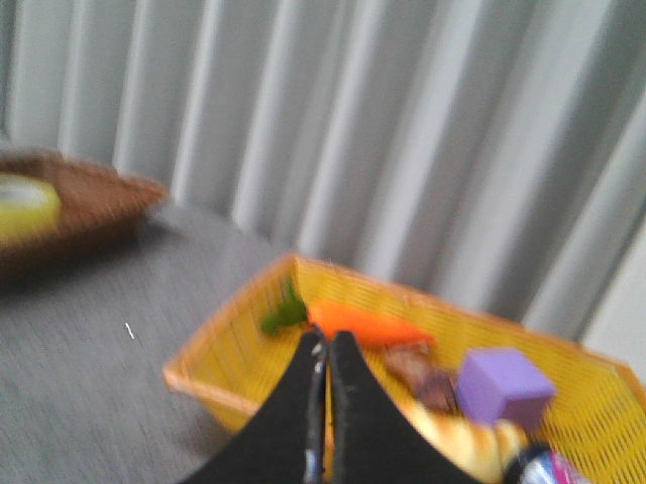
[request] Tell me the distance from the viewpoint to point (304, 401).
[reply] about 8.1cm
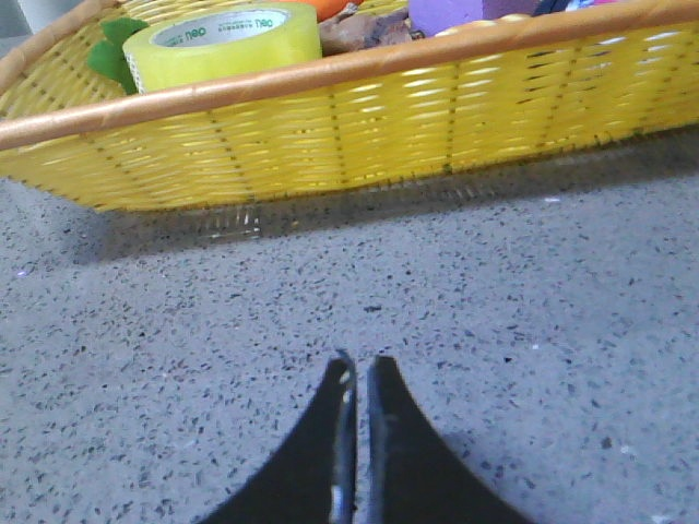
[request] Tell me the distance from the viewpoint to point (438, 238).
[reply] about 21.9cm
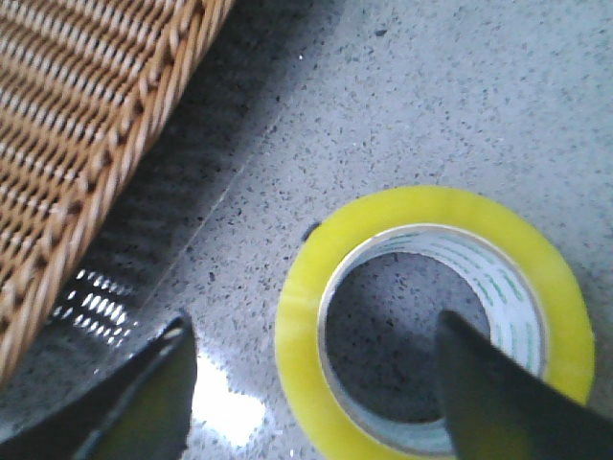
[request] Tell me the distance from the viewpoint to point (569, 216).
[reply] about 22.9cm
